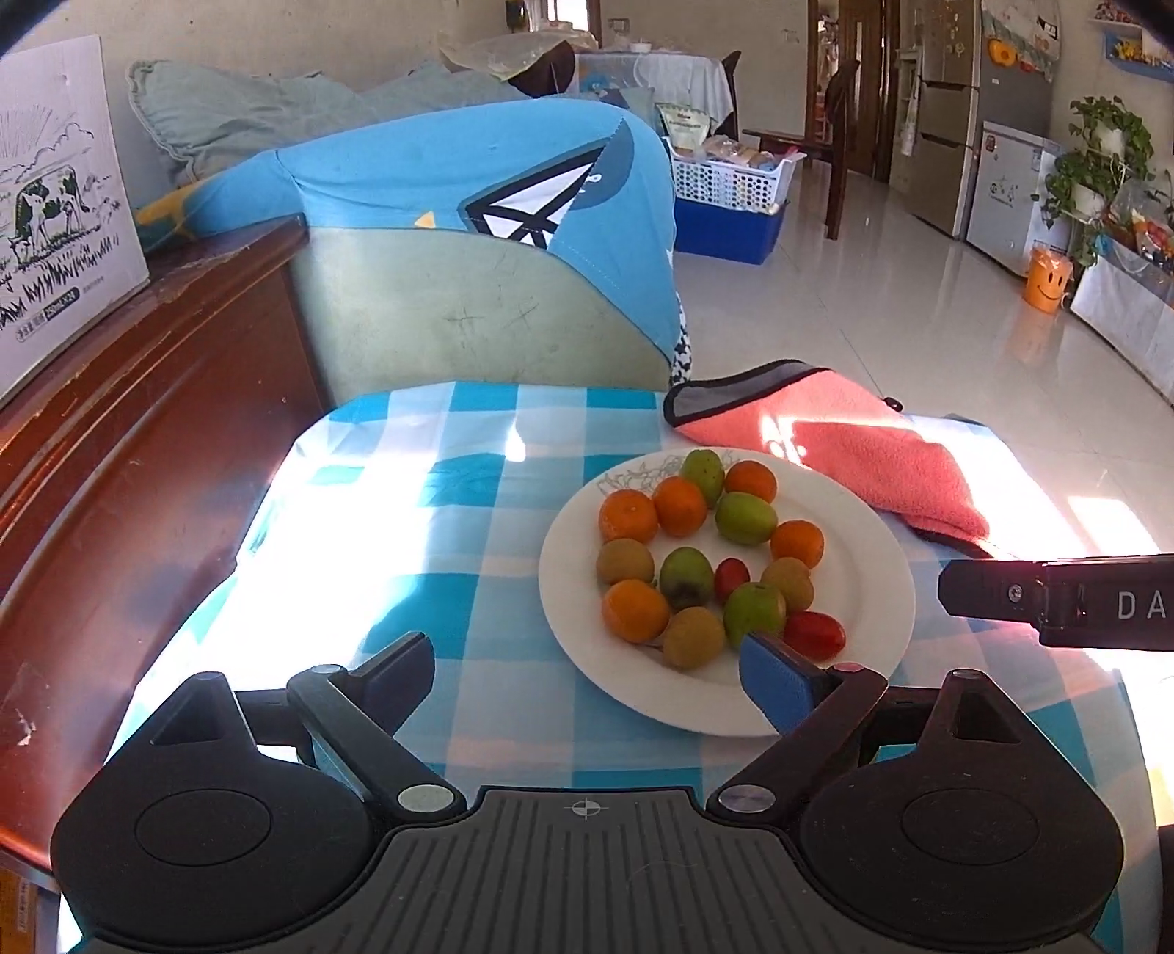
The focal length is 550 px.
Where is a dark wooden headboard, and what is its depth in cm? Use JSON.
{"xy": [144, 448], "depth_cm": 23.3}
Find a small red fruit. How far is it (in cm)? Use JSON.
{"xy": [731, 571], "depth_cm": 26.7}
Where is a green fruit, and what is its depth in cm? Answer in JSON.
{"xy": [743, 518], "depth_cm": 29.1}
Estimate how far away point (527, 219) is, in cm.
35.6
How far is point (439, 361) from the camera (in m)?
0.442
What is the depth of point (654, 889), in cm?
4.6
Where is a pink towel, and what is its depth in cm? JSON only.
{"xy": [800, 412], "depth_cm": 37.7}
